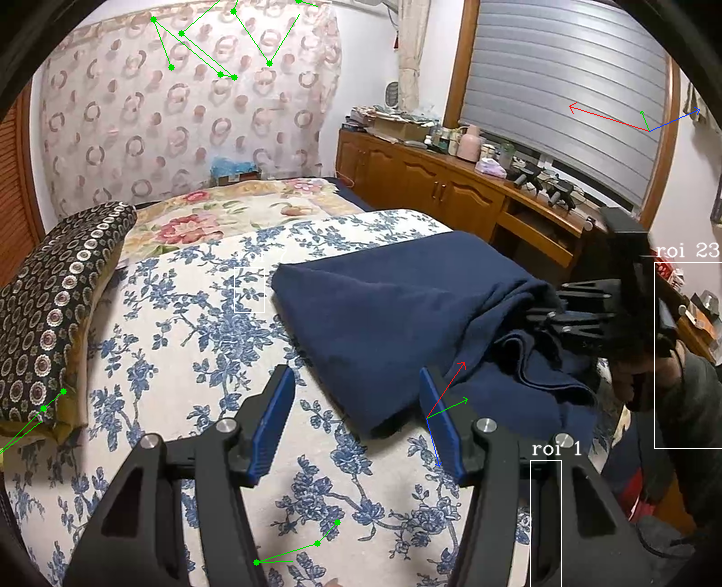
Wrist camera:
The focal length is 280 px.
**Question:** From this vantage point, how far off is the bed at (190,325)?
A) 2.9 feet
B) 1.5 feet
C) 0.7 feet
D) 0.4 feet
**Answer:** C

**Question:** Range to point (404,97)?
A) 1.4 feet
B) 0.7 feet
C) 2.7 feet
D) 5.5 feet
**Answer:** D

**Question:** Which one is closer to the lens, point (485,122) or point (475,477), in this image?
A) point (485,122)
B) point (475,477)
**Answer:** B

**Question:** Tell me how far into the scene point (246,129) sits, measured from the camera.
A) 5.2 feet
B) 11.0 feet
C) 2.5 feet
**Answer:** A

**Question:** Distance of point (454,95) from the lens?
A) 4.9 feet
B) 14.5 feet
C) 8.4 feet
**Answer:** A

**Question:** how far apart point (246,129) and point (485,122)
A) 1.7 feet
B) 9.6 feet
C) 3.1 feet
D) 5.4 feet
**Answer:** D

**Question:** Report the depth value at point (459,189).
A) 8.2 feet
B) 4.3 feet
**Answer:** B

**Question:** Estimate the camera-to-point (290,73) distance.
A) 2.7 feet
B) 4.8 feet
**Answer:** B

